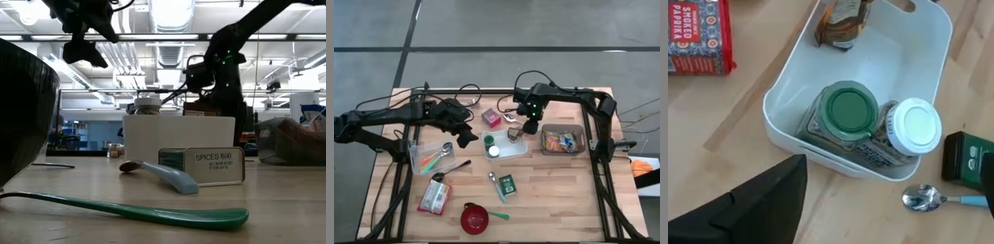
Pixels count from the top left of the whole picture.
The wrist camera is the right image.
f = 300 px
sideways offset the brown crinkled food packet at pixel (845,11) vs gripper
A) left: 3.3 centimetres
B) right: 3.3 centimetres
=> A
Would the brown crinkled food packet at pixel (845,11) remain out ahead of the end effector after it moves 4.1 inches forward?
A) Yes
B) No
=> A
